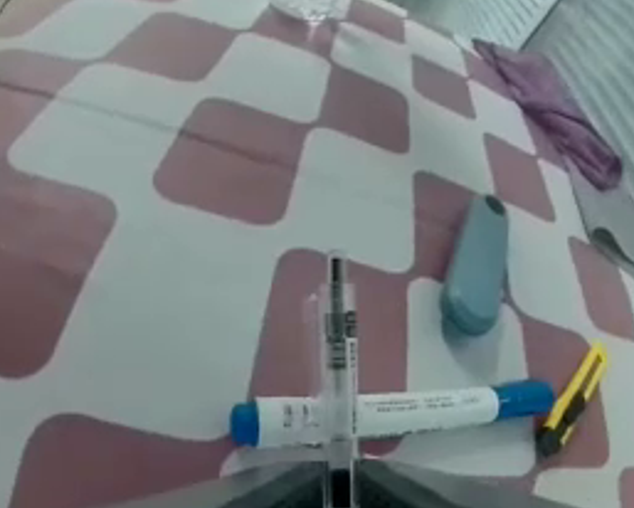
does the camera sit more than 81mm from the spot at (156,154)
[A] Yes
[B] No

A

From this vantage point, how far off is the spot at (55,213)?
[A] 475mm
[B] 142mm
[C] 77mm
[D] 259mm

B

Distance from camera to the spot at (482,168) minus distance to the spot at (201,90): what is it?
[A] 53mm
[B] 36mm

A

